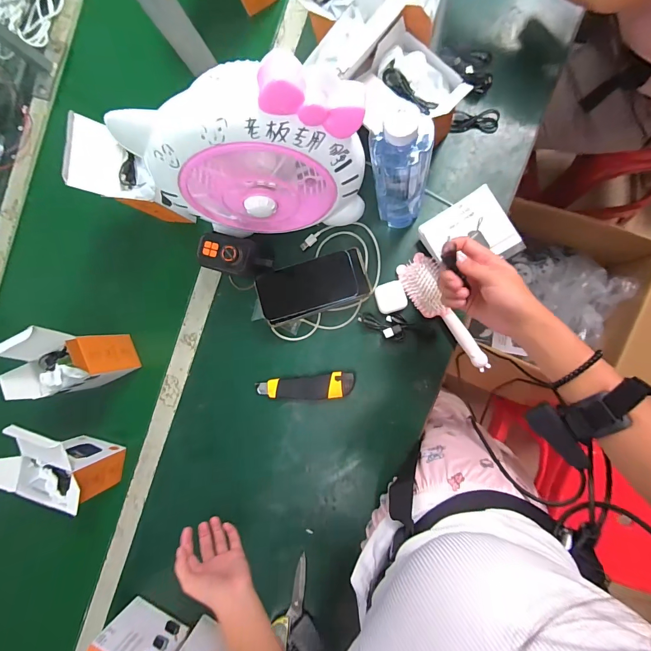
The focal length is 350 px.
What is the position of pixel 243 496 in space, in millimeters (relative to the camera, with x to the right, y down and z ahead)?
(-132, 274, 564)

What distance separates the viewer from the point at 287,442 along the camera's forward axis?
0.566 m

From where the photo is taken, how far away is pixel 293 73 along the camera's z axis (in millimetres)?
306

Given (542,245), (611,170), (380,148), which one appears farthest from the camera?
(542,245)

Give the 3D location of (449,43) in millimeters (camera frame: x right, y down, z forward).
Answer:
(180, -411, 513)

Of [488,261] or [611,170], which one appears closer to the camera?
[488,261]

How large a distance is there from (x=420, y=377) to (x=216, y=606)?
1.306ft

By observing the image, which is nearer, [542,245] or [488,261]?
[488,261]

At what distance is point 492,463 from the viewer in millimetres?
412

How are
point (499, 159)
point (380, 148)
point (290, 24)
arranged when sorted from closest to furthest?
point (380, 148) → point (499, 159) → point (290, 24)

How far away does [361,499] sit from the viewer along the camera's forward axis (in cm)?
55.1

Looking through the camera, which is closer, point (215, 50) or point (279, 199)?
point (279, 199)

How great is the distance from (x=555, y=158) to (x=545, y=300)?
432 millimetres

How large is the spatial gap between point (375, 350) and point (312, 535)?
0.310 metres

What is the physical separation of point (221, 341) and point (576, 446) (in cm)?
49.8

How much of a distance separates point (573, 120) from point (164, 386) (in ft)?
3.032

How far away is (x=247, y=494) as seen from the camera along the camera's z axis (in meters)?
0.563

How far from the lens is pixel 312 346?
1.847 ft

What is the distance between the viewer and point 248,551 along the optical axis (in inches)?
22.06

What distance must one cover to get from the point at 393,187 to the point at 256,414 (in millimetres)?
393

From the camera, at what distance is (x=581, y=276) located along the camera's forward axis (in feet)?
2.926

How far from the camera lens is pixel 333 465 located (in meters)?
0.561

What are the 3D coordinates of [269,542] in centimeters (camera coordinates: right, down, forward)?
(-9.0, 34.7, 56.2)
